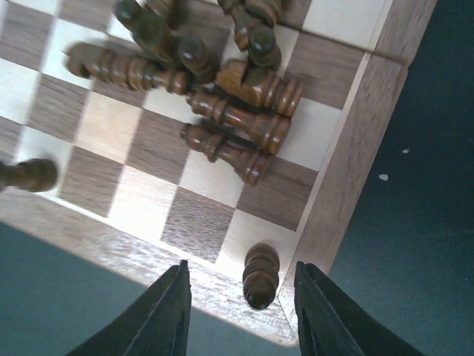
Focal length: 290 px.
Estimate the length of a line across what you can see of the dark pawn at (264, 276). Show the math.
Actual size ≈ 1.5 cm
Opposite edges: (243, 276), (278, 277)
Apparent size = √((278 - 243)² + (277 - 276)²) = 35 px
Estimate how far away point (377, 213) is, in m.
0.156
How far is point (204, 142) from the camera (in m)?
0.129
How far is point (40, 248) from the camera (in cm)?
18.3
